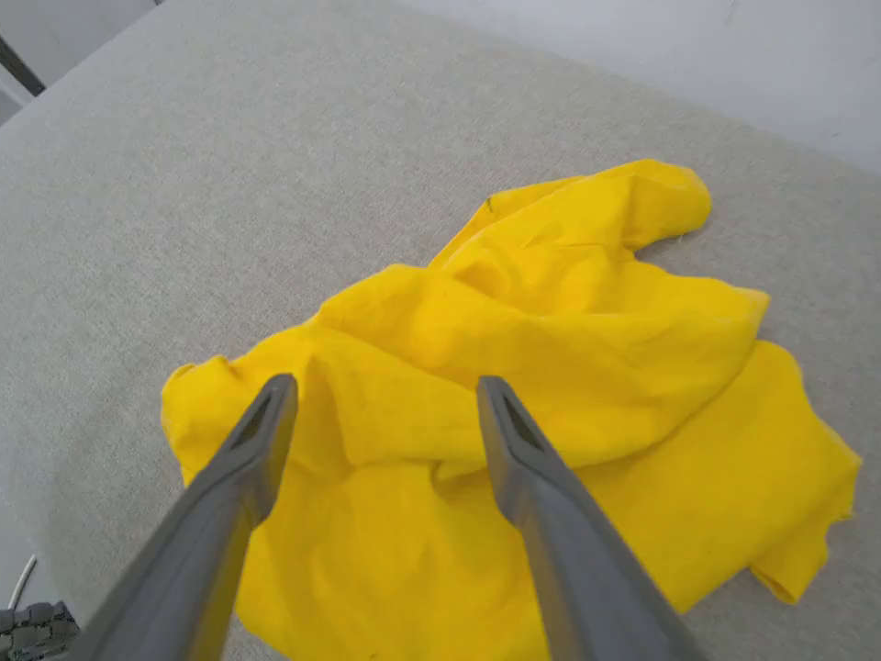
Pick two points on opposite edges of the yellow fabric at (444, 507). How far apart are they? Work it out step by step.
Physical size ~ 21.8 cm
Edge pixels: (242, 620), (754, 336)
Apparent size = sqrt((754 - 242)**2 + (620 - 336)**2) = 585 px
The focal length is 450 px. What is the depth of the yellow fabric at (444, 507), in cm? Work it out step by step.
Distance = focal length * physical size / apparent size = 450 * 21.8 / 585 = 16.8 cm
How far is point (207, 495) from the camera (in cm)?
7.0
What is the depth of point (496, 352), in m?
0.17
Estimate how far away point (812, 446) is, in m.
0.16
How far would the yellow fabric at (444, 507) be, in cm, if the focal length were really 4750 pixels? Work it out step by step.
Distance = focal length * physical size / apparent size = 4750 * 21.8 / 585 = 177.0 cm
